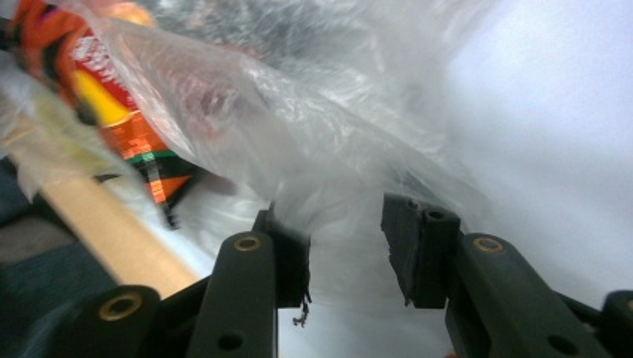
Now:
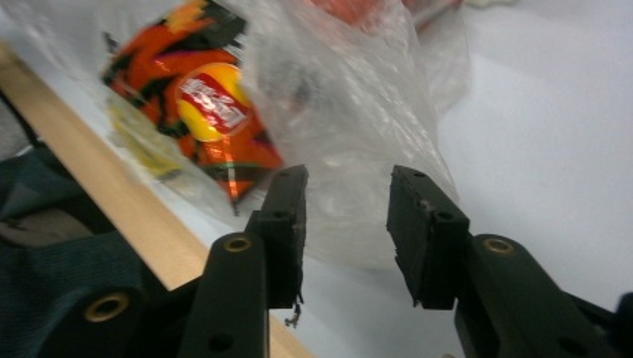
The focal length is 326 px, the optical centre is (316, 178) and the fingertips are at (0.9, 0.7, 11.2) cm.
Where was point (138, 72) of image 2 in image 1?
[29, 41]
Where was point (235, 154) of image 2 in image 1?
[151, 140]
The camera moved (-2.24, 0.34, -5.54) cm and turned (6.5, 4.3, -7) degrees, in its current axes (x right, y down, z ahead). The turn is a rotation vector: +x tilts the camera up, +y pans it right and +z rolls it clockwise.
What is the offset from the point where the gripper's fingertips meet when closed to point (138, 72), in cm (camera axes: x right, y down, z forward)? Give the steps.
In image 1: (29, 41)
Lens distortion: small
With the camera's turn undone = (29, 41) rotated by (-6.5, -4.3, 7) degrees = (16, 39)
Disparity in x = 16 - 138 = -122 px
Pixels from centre = 16 - 316 = -300 px
Depth = (focal length × move right - pixels from centre × move ahead) / disparity = (326 × (-2.24) - (-300) × (-5.54)) / (-122) = (-730.24 - 1662) / (-122) = -2392.24 / (-122) = 19.6 cm
Right of the camera ≈ -10.8 cm
Down from the camera ≈ -6.5 cm
From the fingertips = (right, down, depth) - fingertips = (-10.8, -6.5, 19.6) - (0.9, 0.7, 11.2) = (-11.7, -7.2, 8.4) cm
Between the fingers? no
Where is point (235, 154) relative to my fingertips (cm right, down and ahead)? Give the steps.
In image 1: (151, 140)
Lens distortion: small
With the camera's turn undone = (151, 140) rotated by (-6.5, -4.3, 7) degrees = (125, 154)
Disparity in x = 125 - 235 = -110 px
Pixels from centre = 125 - 316 = -191 px
Depth = (focal length × move right - pixels from centre × move ahead) / disparity = (326 × (-2.24) - (-191) × (-5.54)) / (-110) = (-730.24 - 1058.14) / (-110) = -1788.38 / (-110) = 16.3 cm
Right of the camera = (x - centre x) × depth / focal length = (235 - 316) × 16.3 / 326 = -4.0 cm
Down from the camera = (y - centre y) × depth / focal length = (154 - 178) × 16.3 / 326 = -1.2 cm
From the fingertips = (right, down, depth) - fingertips = (-4.0, -1.2, 16.3) - (0.9, 0.7, 11.2) = (-4.9, -1.9, 5.1) cm
Between the fingers? no
